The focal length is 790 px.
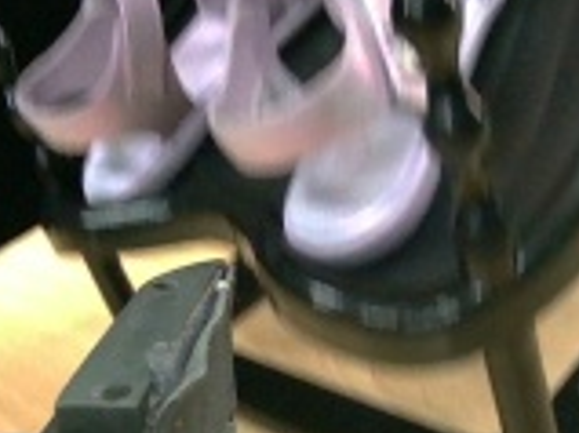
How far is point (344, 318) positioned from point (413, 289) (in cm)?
2.2

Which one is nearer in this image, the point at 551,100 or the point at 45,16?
the point at 551,100

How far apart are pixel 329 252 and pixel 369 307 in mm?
27

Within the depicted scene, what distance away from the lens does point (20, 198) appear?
126.3 cm

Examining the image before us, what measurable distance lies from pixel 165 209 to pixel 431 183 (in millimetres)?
120

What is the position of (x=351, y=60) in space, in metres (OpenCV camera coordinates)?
(0.017, -0.041, 0.213)

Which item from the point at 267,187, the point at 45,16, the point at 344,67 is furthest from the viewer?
the point at 45,16

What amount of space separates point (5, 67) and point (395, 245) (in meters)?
0.217

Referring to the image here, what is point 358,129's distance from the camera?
0.215 meters

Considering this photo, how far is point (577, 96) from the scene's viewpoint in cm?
22.4

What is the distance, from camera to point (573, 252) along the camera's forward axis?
0.200m

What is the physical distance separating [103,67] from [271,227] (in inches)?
5.09

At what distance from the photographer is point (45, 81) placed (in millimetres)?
344

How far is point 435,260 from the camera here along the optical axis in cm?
21.8

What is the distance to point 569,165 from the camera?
0.208 meters

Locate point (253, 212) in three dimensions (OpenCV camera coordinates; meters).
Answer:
(-0.012, -0.001, 0.278)

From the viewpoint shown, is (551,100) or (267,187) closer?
(551,100)

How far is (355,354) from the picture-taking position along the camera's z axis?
0.742 ft

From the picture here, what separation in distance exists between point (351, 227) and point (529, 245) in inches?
2.21

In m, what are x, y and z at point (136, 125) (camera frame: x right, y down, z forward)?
(-0.059, -0.035, 0.324)

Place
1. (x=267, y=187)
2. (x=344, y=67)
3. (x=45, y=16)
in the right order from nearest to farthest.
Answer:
(x=344, y=67) → (x=267, y=187) → (x=45, y=16)

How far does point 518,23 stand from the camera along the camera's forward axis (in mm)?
263
